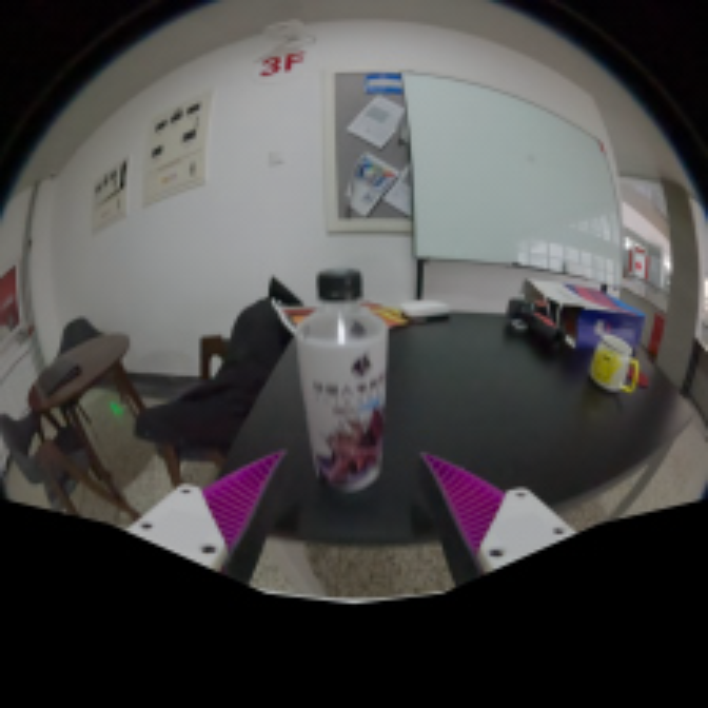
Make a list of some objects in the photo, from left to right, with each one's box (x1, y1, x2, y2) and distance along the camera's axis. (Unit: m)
1. black chair: [136, 278, 300, 487], 0.611 m
2. clear plastic bottle: [297, 269, 389, 490], 0.174 m
3. white poster: [348, 152, 398, 218], 1.176 m
4. white poster: [382, 164, 411, 218], 1.206 m

